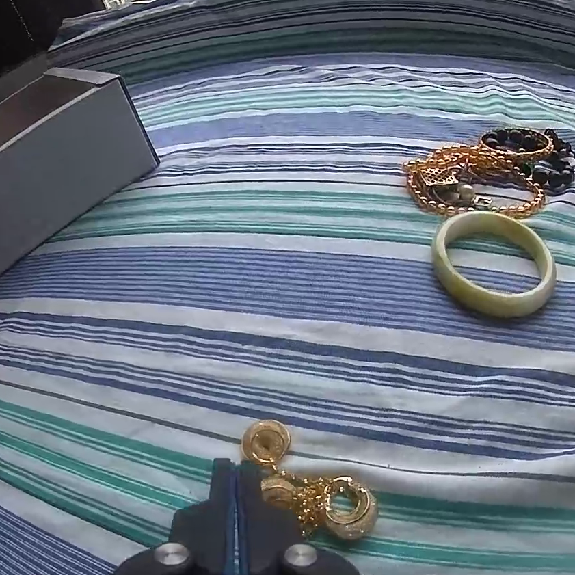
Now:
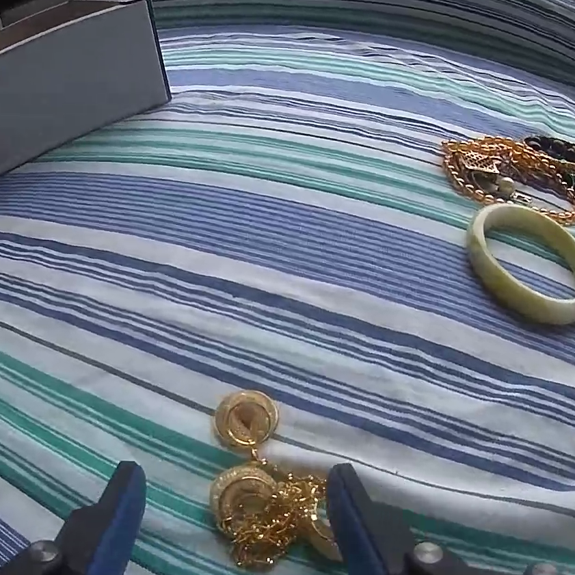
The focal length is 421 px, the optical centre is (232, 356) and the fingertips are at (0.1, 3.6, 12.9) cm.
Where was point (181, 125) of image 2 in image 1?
[173, 190]
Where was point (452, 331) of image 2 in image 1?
[426, 342]
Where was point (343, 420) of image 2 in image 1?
[342, 431]
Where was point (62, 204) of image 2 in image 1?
[83, 281]
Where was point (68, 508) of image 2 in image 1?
[139, 533]
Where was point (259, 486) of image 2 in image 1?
[283, 492]
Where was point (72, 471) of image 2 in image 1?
[138, 505]
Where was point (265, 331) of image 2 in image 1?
[273, 370]
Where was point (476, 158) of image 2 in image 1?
[435, 174]
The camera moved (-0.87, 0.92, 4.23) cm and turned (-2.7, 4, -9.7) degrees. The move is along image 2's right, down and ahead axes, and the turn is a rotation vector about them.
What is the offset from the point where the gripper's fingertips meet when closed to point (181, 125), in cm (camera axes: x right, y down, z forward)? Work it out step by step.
In image 1: (173, 190)
Lens distortion: too large to triangulate
Estimated depth: about 28.1 cm
Right of the camera: about -3.8 cm
Down from the camera: about -17.4 cm
From the fingertips = (right, down, depth) - fingertips = (-3.8, -17.4, 28.1) - (0.1, 3.6, 12.9) = (-3.9, -21.0, 15.2) cm
Would closing now pinch that exact spot? no
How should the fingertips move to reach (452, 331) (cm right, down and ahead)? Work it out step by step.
In image 1: (426, 342)
Lens distortion: too large to triangulate
Estimated depth: about 15.8 cm
Right of the camera: about 9.2 cm
Down from the camera: about -1.1 cm
From the fingertips = (right, down, depth) - fingertips = (9.2, -1.1, 15.8) - (0.1, 3.6, 12.9) = (9.1, -4.7, 2.9) cm
Would closing now pinch that exact spot? no
